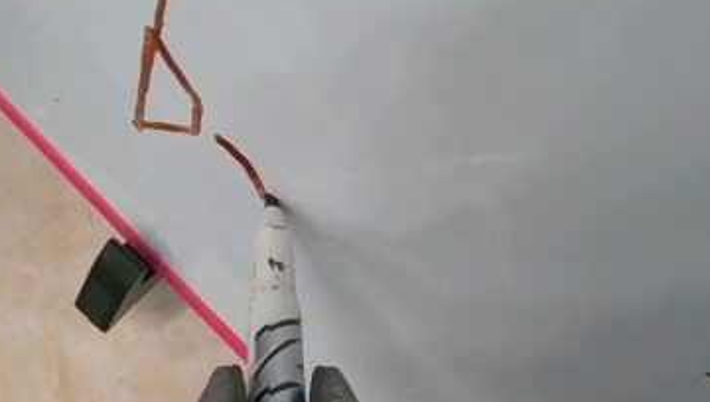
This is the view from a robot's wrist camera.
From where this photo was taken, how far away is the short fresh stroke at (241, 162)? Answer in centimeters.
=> 19.0 cm
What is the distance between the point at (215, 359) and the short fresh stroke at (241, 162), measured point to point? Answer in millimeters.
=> 96 mm
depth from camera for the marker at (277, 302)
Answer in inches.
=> 6.1 in
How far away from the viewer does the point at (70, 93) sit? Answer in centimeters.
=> 22.3 cm
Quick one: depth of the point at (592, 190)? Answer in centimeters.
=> 13.5 cm
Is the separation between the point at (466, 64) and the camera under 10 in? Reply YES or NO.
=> YES
